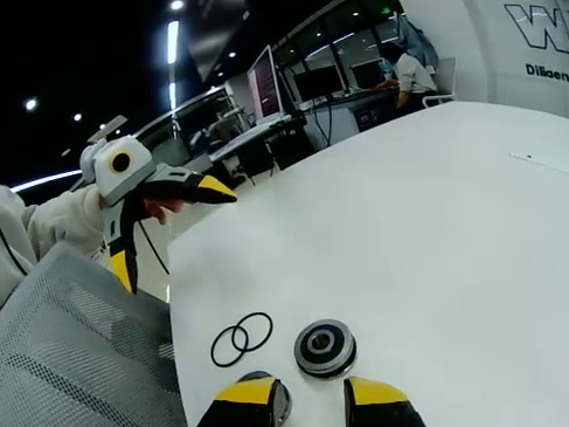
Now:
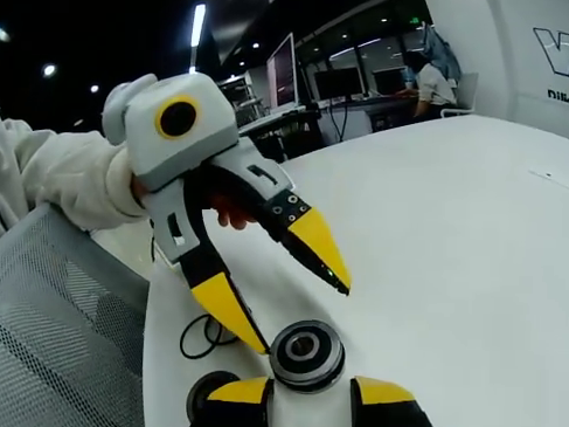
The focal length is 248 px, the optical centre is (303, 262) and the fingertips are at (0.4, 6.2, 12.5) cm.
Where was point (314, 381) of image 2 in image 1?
[333, 369]
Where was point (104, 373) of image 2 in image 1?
[142, 393]
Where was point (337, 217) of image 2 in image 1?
[332, 222]
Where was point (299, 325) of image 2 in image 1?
[317, 324]
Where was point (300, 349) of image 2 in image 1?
[319, 344]
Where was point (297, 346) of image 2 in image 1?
[316, 342]
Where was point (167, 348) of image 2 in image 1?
[199, 360]
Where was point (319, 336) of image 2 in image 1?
[334, 332]
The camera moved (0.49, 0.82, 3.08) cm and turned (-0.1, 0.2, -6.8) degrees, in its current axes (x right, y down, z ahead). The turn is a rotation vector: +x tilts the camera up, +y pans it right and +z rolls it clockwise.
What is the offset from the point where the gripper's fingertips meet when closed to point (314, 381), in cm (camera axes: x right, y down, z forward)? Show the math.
Match in image 1: (333, 369)
Lens distortion: too large to triangulate
Depth by eye ~ 11.9 cm
Right of the camera ~ 0.6 cm
Down from the camera ~ 6.2 cm
Offset = (right, down, depth) - fingertips = (0.6, 6.2, 11.9) - (0.4, 6.2, 12.5) = (0.2, 0.0, -0.6) cm
Between the fingers? yes
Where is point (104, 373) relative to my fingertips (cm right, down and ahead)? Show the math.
Match in image 1: (142, 393)
Lens distortion: too large to triangulate
Depth by eye ~ 15.7 cm
Right of the camera ~ -18.5 cm
Down from the camera ~ 10.3 cm
Offset = (right, down, depth) - fingertips = (-18.5, 10.3, 15.7) - (0.4, 6.2, 12.5) = (-18.9, 4.1, 3.2) cm
Between the fingers? no
